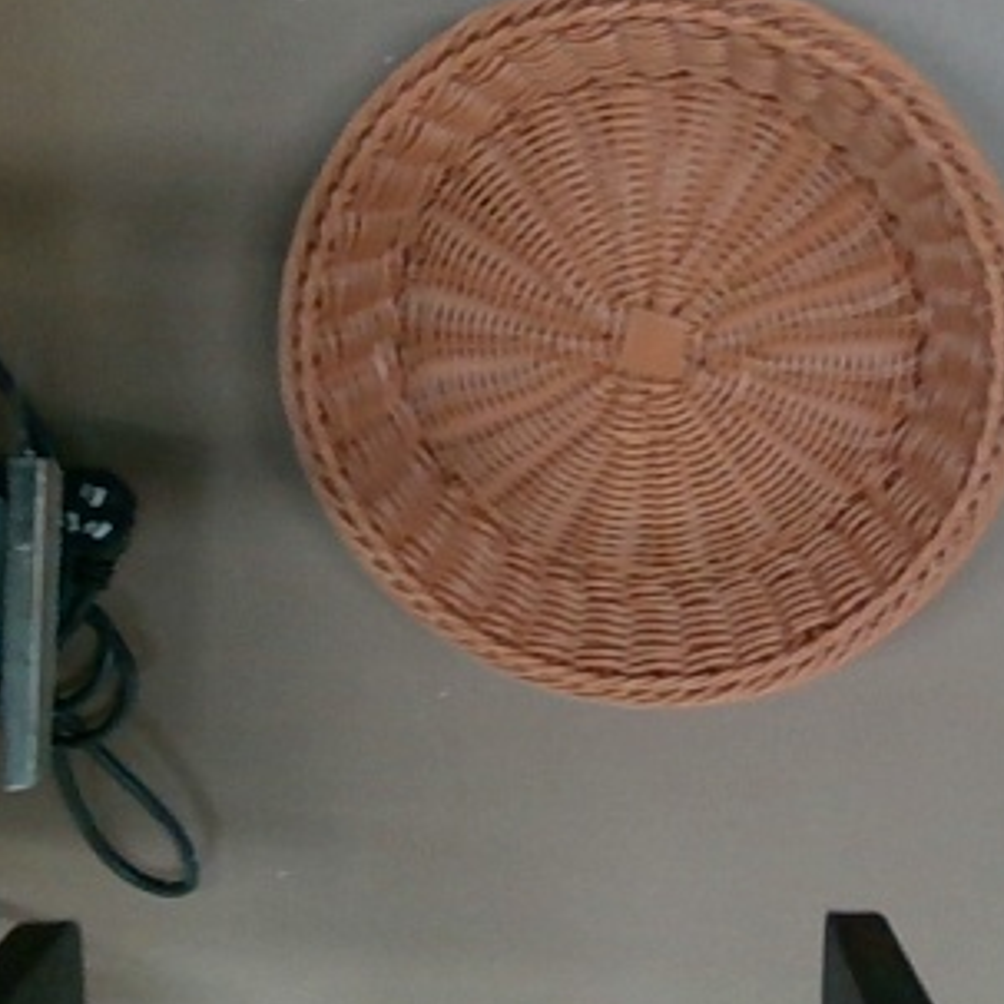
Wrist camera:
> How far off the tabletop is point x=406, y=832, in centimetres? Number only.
0
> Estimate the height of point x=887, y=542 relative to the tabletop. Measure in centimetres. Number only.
4
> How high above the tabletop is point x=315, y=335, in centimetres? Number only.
5
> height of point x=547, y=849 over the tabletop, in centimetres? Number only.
0
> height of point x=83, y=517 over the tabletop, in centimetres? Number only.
3
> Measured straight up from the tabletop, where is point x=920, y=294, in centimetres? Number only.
2
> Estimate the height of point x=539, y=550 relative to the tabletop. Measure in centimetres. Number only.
2
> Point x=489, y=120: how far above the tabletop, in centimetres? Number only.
2
